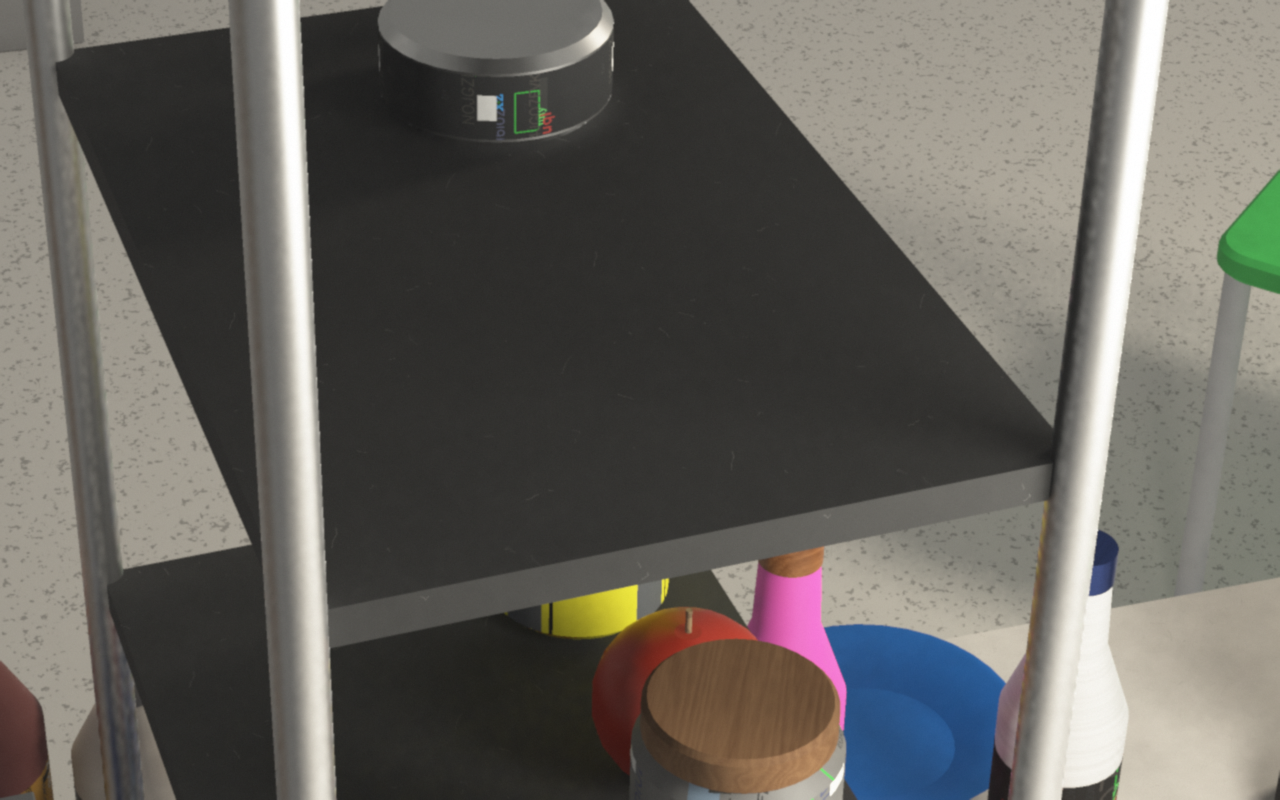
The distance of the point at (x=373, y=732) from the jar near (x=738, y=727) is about 22 cm.
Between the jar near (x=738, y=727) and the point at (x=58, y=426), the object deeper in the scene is the point at (x=58, y=426).
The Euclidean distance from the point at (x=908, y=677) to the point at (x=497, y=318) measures 68 cm.
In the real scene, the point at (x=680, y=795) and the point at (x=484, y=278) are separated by 18 cm, point to point.
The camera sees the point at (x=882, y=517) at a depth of 88 cm.
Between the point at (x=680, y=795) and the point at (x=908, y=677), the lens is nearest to the point at (x=680, y=795).
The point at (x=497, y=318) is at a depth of 95 cm.
